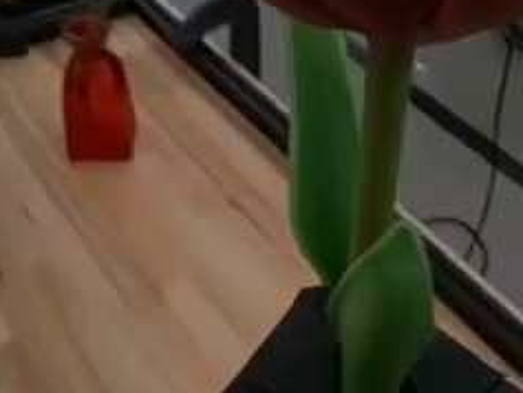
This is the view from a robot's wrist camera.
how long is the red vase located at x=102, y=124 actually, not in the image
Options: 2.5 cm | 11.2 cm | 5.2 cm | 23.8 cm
11.2 cm
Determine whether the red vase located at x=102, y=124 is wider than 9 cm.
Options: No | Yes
No
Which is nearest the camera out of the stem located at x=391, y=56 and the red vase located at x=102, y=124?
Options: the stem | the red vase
the stem
